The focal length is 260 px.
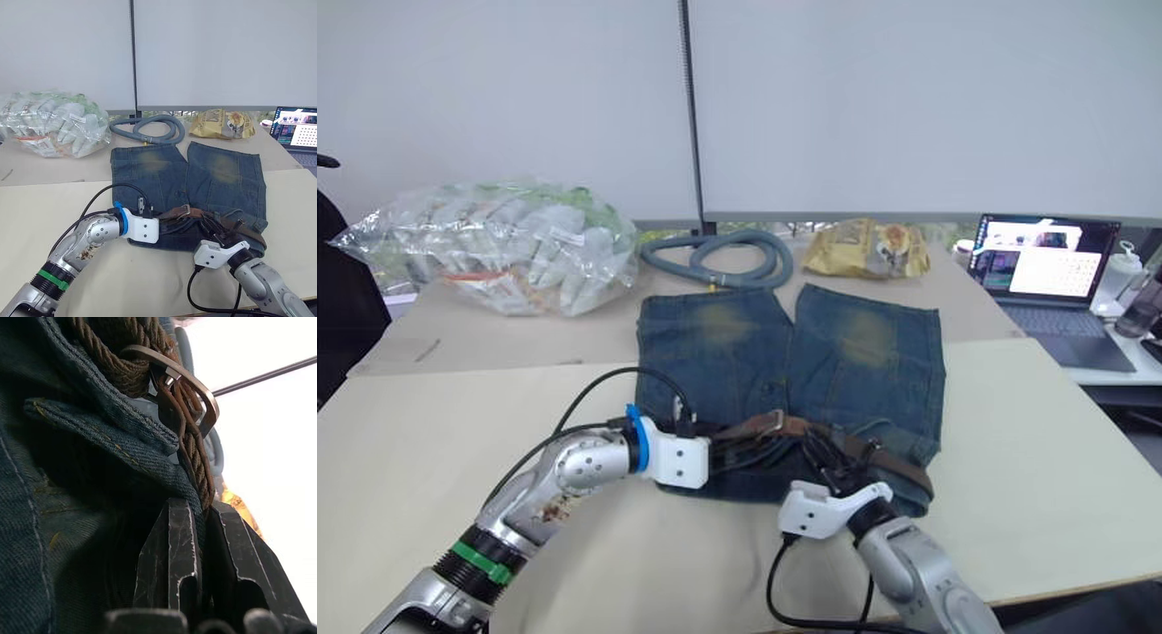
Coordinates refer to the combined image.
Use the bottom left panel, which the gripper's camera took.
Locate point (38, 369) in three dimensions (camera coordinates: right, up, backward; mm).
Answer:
(-40, 36, -90)

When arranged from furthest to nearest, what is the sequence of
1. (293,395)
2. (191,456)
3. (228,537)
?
(293,395), (191,456), (228,537)

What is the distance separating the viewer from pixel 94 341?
0.088 meters

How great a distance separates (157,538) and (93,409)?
49 mm

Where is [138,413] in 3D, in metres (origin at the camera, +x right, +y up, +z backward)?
(-0.007, 0.021, -0.088)

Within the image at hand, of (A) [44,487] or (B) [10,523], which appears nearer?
(B) [10,523]

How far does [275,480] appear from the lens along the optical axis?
746 mm

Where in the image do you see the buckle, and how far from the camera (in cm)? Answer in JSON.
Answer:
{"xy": [185, 379], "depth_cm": 9.7}

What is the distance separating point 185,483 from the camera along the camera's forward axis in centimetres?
8.8

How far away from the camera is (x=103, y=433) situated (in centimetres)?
8.5

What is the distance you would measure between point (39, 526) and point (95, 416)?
0.038 metres

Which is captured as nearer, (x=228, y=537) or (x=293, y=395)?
(x=228, y=537)

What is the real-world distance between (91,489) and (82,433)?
0.033 meters

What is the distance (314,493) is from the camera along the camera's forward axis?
73.4 centimetres

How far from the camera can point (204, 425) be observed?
0.104m

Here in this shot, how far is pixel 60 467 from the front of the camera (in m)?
0.105

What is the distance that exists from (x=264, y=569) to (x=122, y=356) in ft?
0.276

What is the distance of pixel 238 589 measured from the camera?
61mm
